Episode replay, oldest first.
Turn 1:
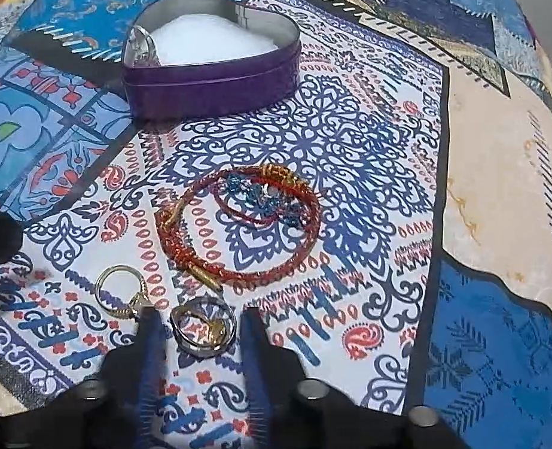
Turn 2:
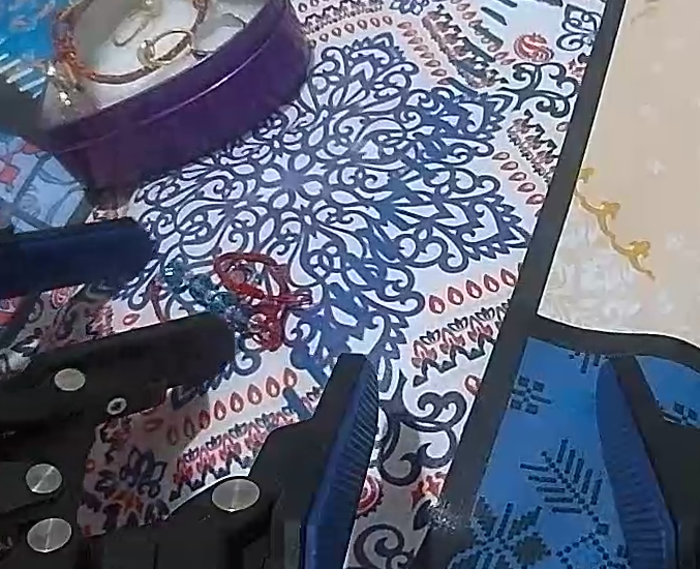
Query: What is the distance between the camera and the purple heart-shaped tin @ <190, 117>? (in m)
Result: 0.203
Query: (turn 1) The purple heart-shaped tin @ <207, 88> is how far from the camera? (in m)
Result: 0.174
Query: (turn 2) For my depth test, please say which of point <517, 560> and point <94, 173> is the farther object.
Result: point <94, 173>
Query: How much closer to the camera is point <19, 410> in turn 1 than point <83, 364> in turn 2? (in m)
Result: 0.053
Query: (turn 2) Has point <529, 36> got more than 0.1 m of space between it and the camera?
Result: Yes
